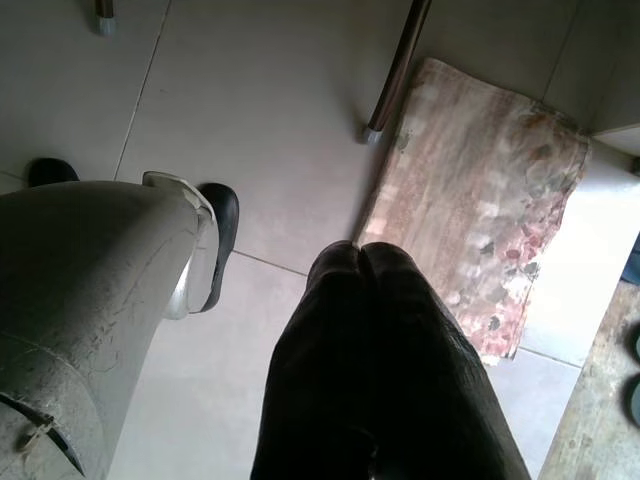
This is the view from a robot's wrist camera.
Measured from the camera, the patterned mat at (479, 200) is 25.9 inches away.
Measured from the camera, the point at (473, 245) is 26.2 inches away.
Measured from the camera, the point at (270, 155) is 24.7 inches away.
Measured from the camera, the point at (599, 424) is 30.3 inches away.
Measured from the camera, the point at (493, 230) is 26.1 inches away.
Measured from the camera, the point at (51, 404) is 3.6 inches away.
